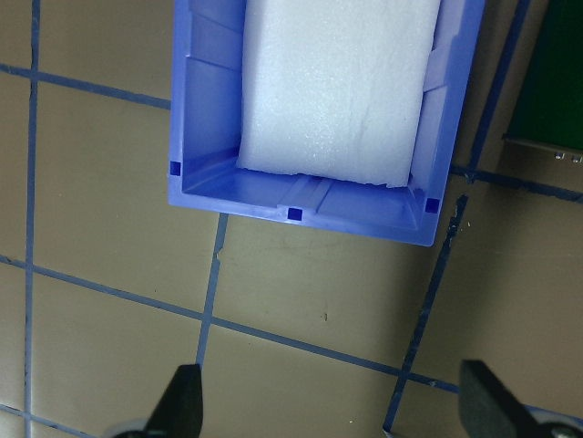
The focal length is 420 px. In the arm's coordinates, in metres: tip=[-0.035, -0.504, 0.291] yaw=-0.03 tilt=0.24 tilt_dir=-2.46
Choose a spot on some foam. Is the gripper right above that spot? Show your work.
Foam: at (334, 68)
Where the gripper would land: (355, 203)
Error right in the image ≈ -0.021 m
Error up in the image ≈ 0.131 m
Image right, in the arm's axes = (cos(yaw), sin(yaw)) = (cos(-0.03), sin(-0.03)) = (1.000, -0.030)
Image up, in the arm's axes = (-sin(yaw), cos(yaw)) = (0.030, 1.000)
Move = error right · image right + error up · image up = -0.021 · (1.000, -0.030) + 0.131 · (0.030, 1.000) = (-0.017, 0.132) m
Target = tip + move = (-0.035, -0.504) + (-0.017, 0.132) = (-0.052, -0.372) m
Length of the move = √((-0.017)² + 0.132²) = 0.133 m
Lined up (within 0.02 m)? 0.133 ≥ 0.02, so no
